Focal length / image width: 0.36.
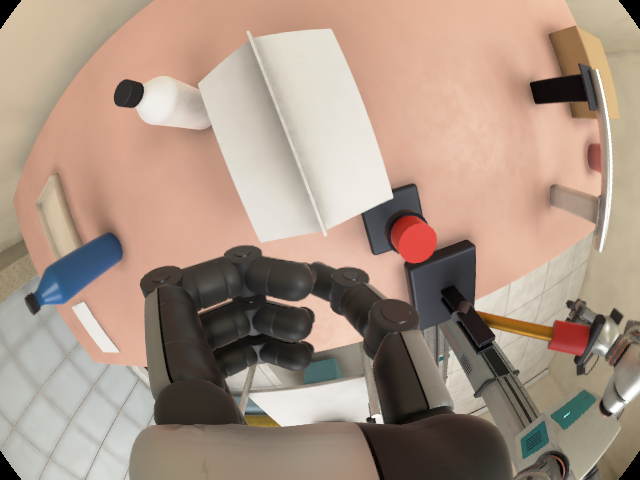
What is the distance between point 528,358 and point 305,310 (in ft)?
13.029

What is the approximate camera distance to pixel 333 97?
0.553 feet

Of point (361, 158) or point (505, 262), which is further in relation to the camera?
point (505, 262)

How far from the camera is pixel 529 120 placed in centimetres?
27.8

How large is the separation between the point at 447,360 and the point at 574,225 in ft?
6.458

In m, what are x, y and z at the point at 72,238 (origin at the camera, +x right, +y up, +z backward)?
(-0.633, 0.004, -0.345)

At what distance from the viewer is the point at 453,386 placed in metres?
2.074

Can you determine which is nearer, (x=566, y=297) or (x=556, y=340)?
(x=556, y=340)

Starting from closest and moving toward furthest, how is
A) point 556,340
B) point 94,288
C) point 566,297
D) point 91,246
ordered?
point 556,340
point 91,246
point 94,288
point 566,297

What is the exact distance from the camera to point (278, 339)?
10.6cm

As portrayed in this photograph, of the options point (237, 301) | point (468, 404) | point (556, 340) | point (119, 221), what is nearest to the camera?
point (237, 301)

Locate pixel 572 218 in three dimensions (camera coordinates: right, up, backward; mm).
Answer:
(675, 57, -347)

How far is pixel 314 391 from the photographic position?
592 millimetres

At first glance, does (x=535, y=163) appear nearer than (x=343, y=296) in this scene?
No

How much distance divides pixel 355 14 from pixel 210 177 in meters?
0.357

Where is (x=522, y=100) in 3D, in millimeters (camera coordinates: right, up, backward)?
(395, 272, -265)

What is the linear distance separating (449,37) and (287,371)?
3.700ft

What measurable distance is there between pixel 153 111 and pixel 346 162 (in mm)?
212

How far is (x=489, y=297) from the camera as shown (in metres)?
1.581

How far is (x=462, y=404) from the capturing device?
2318 mm

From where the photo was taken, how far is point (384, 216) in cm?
34.7

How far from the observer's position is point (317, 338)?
1.483 feet

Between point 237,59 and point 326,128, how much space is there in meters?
0.101
